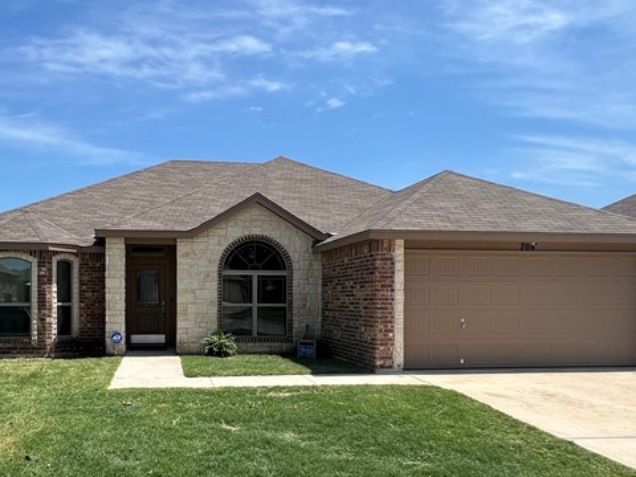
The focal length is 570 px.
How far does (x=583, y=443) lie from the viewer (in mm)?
7098

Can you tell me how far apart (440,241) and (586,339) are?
4.11m

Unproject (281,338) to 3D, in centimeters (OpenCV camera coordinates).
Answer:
(-102, 264, 1468)

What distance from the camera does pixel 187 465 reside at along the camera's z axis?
5.50 metres

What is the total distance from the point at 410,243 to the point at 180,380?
5.63 meters

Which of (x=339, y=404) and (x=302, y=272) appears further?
(x=302, y=272)

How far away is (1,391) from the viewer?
8575 millimetres

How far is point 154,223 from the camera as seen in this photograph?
1411 cm

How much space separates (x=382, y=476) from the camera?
18.3ft

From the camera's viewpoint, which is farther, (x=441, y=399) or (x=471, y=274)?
(x=471, y=274)

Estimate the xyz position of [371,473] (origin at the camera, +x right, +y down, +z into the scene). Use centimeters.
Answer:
(50, 235, 562)

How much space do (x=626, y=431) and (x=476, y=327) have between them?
5.17 metres

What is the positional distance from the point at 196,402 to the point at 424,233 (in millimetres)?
5997

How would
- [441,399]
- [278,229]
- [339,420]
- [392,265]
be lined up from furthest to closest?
[278,229] > [392,265] > [441,399] > [339,420]

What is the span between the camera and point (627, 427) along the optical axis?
8.05 metres

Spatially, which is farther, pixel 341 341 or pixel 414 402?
pixel 341 341

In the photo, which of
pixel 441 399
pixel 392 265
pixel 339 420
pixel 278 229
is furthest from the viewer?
pixel 278 229

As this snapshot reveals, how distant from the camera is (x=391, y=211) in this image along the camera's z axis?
1361 cm

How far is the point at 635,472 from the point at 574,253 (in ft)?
27.0

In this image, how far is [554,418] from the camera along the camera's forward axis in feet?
27.2

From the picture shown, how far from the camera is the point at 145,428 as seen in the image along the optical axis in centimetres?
671

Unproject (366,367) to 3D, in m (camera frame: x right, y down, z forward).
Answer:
(0.93, 2.77, 12.14)

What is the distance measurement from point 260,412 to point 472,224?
6.86m
